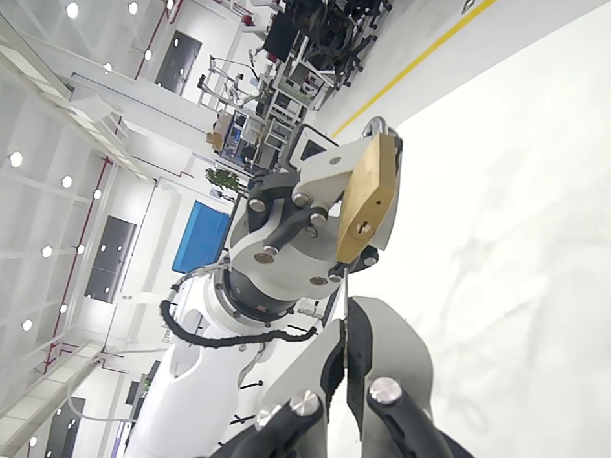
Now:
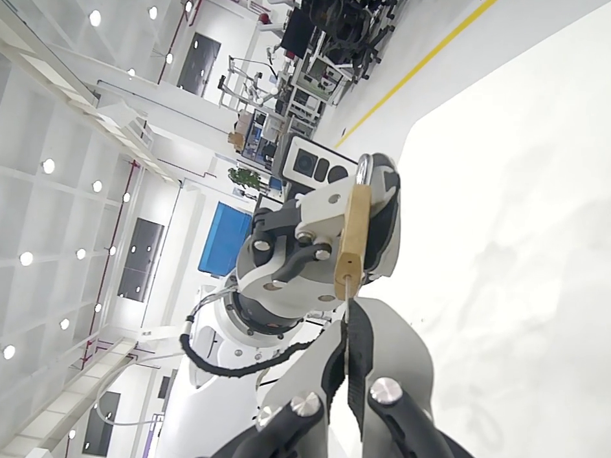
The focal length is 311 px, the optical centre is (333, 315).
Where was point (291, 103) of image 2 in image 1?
[272, 106]
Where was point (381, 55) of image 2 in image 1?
[363, 63]
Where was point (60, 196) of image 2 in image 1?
[27, 190]
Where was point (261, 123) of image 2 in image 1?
[241, 125]
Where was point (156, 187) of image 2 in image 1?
[130, 185]
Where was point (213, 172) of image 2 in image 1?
[190, 172]
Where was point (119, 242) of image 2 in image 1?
[88, 241]
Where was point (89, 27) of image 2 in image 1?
[66, 19]
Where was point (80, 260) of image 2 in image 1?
[46, 258]
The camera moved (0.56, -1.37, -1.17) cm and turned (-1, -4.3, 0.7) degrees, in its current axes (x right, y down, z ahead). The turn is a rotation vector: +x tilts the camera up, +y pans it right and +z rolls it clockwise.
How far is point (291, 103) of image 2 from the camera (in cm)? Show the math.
In image 1: (272, 106)
Lens distortion: small
With the camera's turn undone = (272, 106) rotated by (1, 4.3, -0.7) degrees = (293, 101)
Disparity in x = 293 − 291 = 2 px, too small to triangulate
Depth ≈ 514.2 cm
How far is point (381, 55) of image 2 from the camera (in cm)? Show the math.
In image 1: (363, 63)
Lens distortion: too large to triangulate
Depth ≈ 361.9 cm
